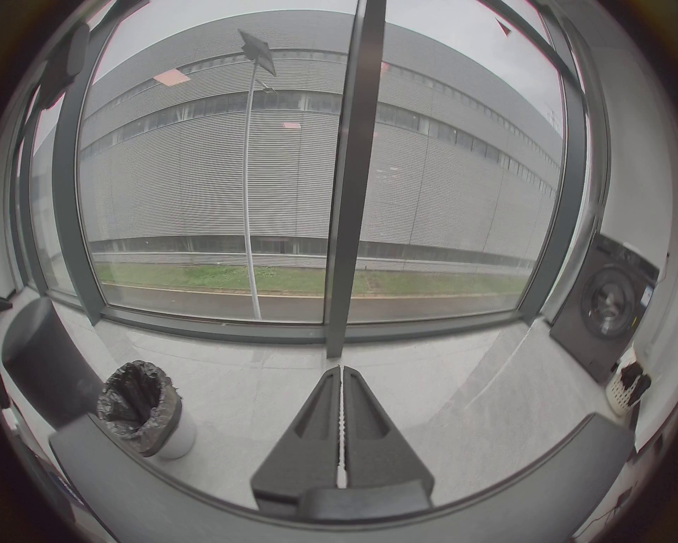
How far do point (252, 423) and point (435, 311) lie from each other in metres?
0.956

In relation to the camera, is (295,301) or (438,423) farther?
(295,301)

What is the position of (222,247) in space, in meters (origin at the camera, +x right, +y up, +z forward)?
(-0.444, 0.098, 0.641)

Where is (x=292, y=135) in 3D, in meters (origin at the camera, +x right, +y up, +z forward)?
(-0.146, 0.446, 0.506)

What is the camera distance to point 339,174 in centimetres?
49.7

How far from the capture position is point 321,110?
0.476 meters

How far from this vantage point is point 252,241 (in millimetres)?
652

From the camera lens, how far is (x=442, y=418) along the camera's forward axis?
480mm

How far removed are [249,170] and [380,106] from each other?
1.614 feet

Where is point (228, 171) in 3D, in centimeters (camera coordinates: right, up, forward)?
(-37.5, 34.9, 52.7)

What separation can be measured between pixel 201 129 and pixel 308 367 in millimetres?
966

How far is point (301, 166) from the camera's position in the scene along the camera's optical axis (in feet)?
1.819

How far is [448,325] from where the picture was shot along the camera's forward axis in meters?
0.879

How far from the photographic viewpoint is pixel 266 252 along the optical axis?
672mm

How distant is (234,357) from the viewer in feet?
2.135

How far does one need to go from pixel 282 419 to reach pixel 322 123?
95.7 cm

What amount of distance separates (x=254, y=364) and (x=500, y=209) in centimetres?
130.3

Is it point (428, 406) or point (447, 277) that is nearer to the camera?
point (428, 406)

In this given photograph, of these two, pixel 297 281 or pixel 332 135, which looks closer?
pixel 332 135

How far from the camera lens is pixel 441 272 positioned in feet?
2.612

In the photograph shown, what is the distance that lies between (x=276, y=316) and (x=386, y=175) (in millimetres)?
728
